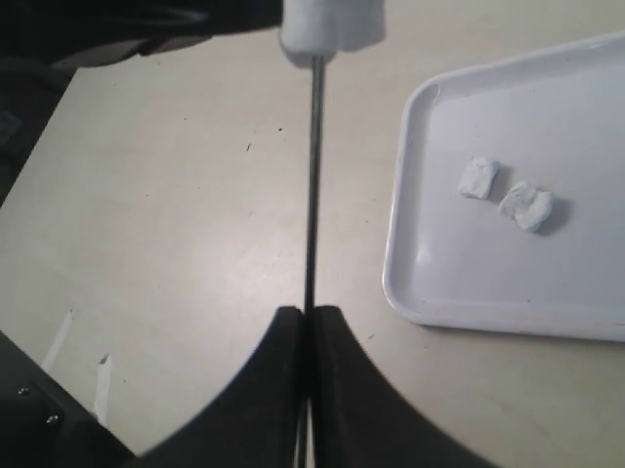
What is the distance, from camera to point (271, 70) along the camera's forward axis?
530mm

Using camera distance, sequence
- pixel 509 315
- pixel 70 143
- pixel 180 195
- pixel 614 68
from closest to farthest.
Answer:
pixel 509 315 → pixel 614 68 → pixel 180 195 → pixel 70 143

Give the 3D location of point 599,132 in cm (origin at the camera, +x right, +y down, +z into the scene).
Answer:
(17.5, -5.0, 29.6)

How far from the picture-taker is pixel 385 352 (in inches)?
12.55

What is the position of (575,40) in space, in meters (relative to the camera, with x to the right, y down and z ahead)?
(0.180, -0.119, 0.331)

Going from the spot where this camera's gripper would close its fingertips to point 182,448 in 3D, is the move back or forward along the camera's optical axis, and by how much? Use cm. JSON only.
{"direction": "back", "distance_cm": 5.8}

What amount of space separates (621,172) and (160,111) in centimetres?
53.4

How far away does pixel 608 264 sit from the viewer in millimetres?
264

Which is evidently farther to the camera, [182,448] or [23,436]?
[23,436]

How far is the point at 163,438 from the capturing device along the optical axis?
0.400 metres

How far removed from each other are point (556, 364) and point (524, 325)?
2.4 cm

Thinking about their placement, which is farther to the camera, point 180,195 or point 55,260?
point 55,260

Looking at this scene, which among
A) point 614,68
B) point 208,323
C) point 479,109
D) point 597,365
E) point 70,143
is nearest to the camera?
point 597,365

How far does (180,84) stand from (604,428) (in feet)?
1.910

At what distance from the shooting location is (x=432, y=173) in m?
0.354

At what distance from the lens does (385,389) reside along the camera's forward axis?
81 millimetres

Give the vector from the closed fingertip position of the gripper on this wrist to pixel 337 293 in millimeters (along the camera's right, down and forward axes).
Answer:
(20, 28, 239)

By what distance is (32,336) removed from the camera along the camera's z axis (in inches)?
23.20

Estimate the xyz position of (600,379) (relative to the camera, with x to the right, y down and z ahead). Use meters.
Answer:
(0.146, 0.084, 0.246)

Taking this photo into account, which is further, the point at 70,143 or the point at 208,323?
the point at 70,143

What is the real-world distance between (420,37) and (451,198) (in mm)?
166

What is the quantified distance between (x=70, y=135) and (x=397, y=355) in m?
0.685

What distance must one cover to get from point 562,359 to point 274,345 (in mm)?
223

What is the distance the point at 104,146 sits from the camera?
2.274 ft

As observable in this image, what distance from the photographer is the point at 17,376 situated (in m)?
0.527

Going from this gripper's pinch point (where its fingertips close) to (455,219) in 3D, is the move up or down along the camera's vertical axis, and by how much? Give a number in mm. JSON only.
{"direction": "up", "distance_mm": 28}

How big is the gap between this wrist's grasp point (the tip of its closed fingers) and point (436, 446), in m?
0.058
